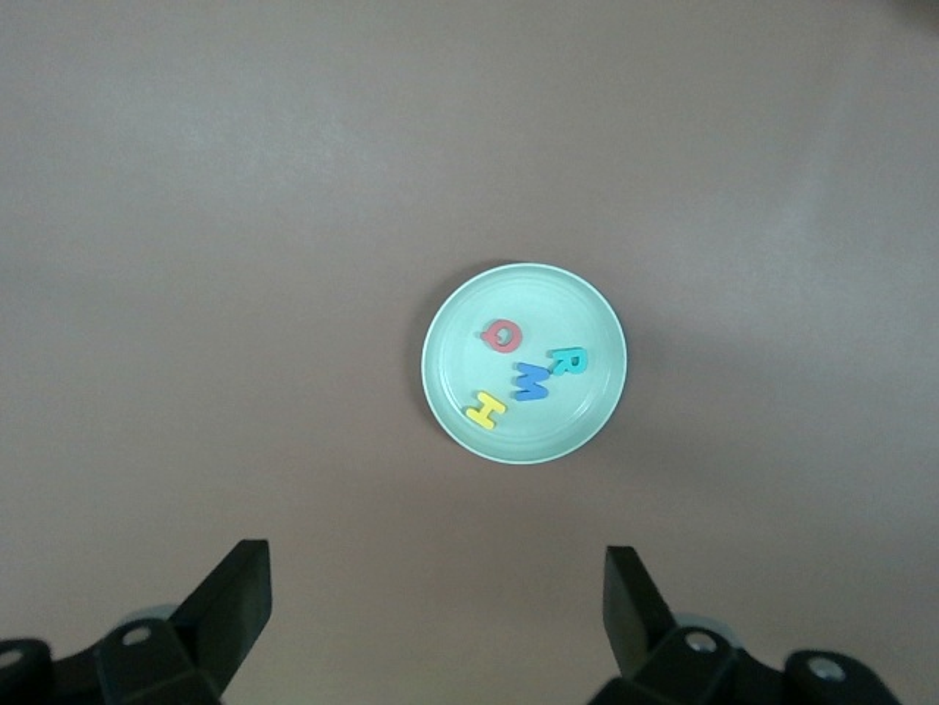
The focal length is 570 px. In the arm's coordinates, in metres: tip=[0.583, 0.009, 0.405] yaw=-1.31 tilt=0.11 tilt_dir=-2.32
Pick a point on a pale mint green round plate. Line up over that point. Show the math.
Pale mint green round plate: at (587, 426)
Going straight down, the gripper lands at: (439, 349)
Gap right in the image ≈ 0.147 m
Gap up in the image ≈ -0.082 m
Image right, in the arm's axes = (cos(yaw), sin(yaw)) = (cos(-1.31), sin(-1.31)) = (0.258, -0.966)
Image up, in the arm's axes = (-sin(yaw), cos(yaw)) = (0.966, 0.258)
Move = gap right × image right + gap up × image up = 0.147 × (0.258, -0.966) + (-0.082) × (0.966, 0.258) = (-0.041, -0.163) m
Goal = tip + move = (0.583, 0.009) + (-0.041, -0.163) = (0.542, -0.154) m
Distance to move = √((-0.041)² + (-0.163)²) = 0.168 m
Lined up to begin with (within 0.02 m)? 0.168 ≥ 0.02, so no
